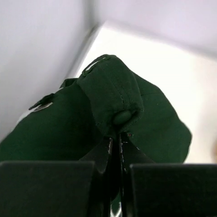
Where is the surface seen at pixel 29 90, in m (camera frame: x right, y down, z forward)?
(-0.205, -0.048, 0.471)

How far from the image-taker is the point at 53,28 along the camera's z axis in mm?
479

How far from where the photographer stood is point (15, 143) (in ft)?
0.501

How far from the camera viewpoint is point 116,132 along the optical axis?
0.423 feet

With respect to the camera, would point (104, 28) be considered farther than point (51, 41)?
Yes

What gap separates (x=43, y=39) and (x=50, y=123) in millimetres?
363

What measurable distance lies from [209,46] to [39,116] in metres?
0.679

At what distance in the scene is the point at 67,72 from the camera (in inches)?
25.43

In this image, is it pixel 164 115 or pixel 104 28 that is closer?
pixel 164 115

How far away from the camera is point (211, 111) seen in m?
0.579

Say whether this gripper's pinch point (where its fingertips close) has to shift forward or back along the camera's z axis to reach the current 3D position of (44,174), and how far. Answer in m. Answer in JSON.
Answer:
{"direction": "back", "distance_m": 0.115}

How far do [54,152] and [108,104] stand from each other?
62 millimetres

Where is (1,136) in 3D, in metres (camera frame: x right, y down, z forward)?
(-0.249, 0.066, 0.421)

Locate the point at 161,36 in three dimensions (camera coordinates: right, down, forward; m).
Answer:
(0.201, -0.275, 0.663)

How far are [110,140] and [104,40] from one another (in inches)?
24.83

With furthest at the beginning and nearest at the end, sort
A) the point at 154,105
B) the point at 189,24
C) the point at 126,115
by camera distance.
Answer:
the point at 189,24, the point at 154,105, the point at 126,115

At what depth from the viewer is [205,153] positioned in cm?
52.4

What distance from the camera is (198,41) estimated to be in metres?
0.623

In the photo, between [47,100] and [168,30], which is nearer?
[47,100]

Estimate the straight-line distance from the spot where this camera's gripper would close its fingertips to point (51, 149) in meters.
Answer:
0.056

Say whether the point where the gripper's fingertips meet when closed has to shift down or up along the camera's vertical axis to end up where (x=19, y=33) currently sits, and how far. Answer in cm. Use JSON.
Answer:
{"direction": "up", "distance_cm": 17.0}

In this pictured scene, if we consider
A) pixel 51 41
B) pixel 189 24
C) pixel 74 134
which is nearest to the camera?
pixel 74 134

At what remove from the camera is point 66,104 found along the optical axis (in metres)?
0.170

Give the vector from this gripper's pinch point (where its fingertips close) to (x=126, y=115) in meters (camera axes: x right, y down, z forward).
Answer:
(0.007, -0.014, -0.014)

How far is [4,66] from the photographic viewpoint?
353 mm

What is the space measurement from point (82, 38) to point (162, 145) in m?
0.625
